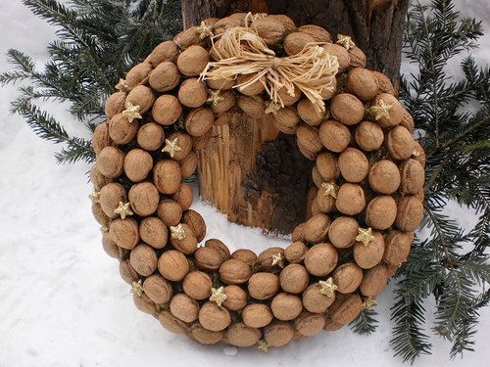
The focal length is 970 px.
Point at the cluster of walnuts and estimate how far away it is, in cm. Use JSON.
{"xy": [318, 249], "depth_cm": 101.1}
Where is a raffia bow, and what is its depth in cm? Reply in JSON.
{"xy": [272, 67], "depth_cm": 99.3}
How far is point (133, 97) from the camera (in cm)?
101.2
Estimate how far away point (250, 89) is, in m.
1.01
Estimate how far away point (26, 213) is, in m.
1.30
